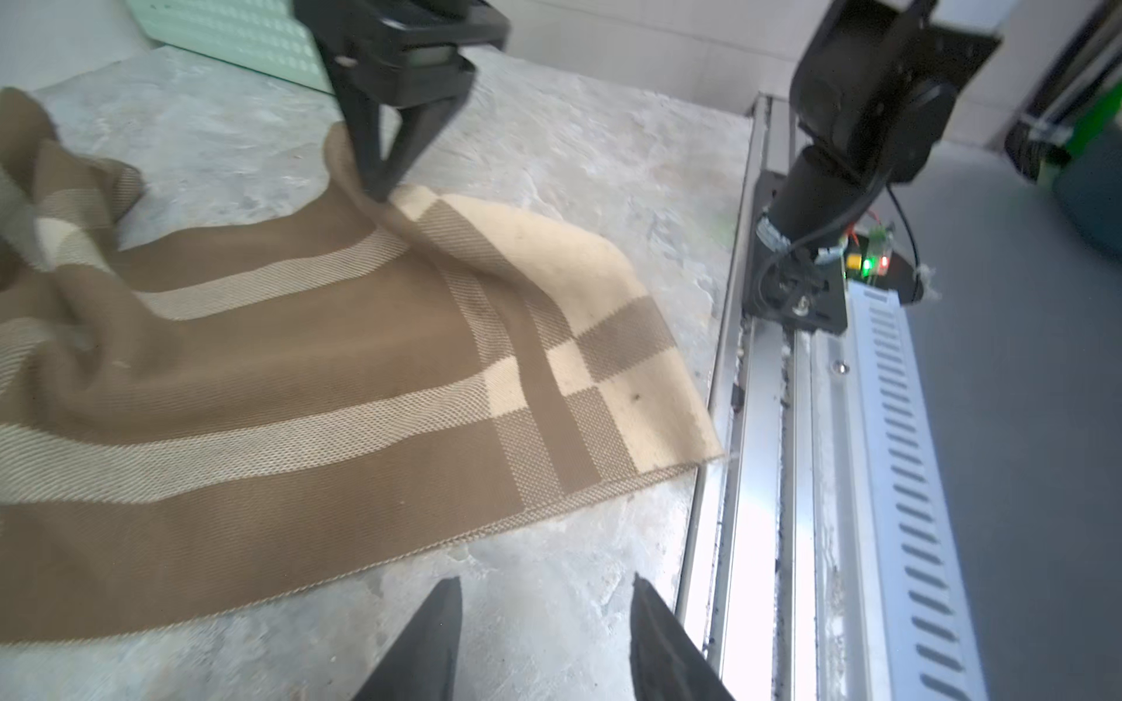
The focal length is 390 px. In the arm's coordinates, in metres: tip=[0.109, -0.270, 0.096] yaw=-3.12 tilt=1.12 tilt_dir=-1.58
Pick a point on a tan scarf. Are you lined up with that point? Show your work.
Tan scarf: at (317, 392)
Spot straight below the gripper: (536, 624)
Gap right in the picture ≈ -0.120 m
Gap up in the picture ≈ 0.099 m
Picture right, in the arm's axes = (cos(yaw), sin(yaw)) = (cos(-3.12), sin(-3.12)) = (-1.000, -0.022)
Picture up, in the arm's axes = (-sin(yaw), cos(yaw)) = (0.022, -1.000)
Move = gap right · picture right + gap up · picture up = -0.120 · (-1.000, -0.022) + 0.099 · (0.022, -1.000) = (0.122, -0.096) m
Goal = tip + move = (0.109, -0.270) + (0.122, -0.096) = (0.231, -0.366) m
Length of the move = √(0.122² + (-0.096)²) = 0.155 m
Lined up (within 0.02 m)? 0.155 ≥ 0.02, so no
